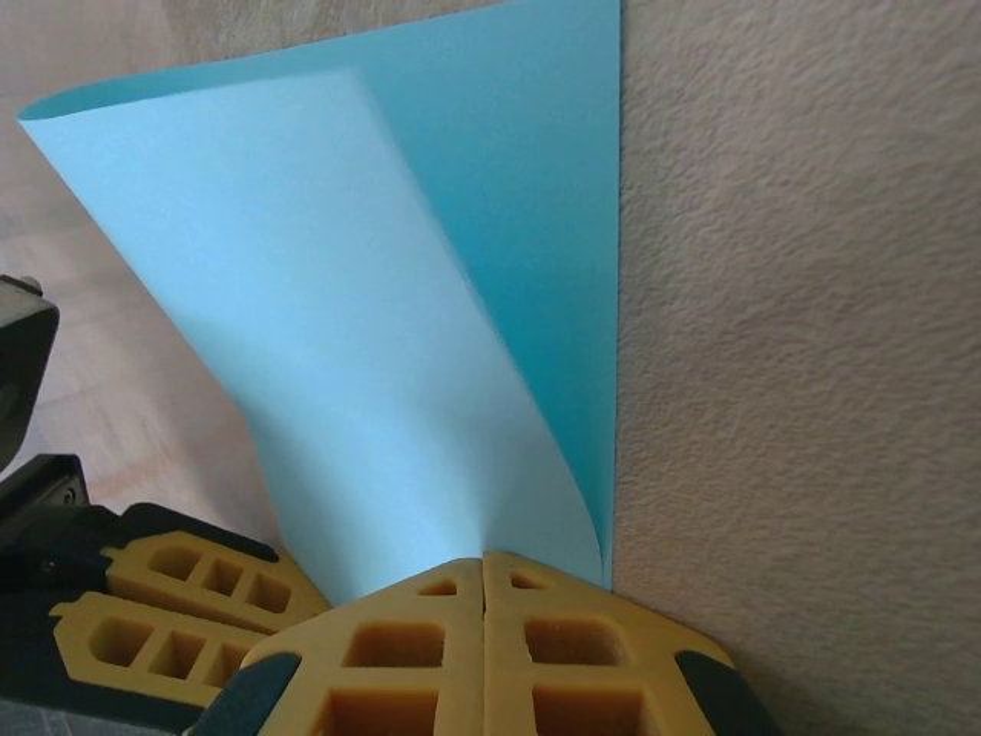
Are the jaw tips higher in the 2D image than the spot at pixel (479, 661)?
yes
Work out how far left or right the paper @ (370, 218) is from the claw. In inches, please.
left: 0.6
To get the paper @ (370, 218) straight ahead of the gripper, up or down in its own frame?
up
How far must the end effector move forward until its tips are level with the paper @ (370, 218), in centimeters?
1.0
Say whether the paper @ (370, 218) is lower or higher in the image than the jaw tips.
higher
